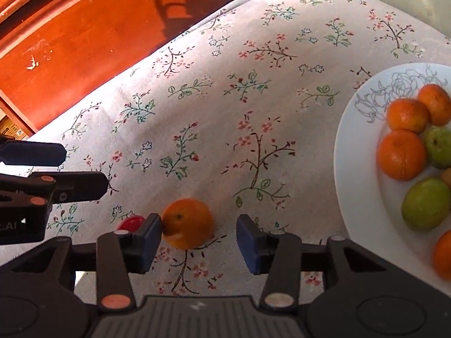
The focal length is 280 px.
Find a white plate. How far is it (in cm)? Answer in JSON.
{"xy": [369, 198], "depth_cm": 14.2}
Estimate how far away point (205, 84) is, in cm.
26.4
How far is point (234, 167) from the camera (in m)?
0.20
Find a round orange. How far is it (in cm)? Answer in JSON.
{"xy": [187, 219], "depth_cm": 15.6}
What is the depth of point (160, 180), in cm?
21.5
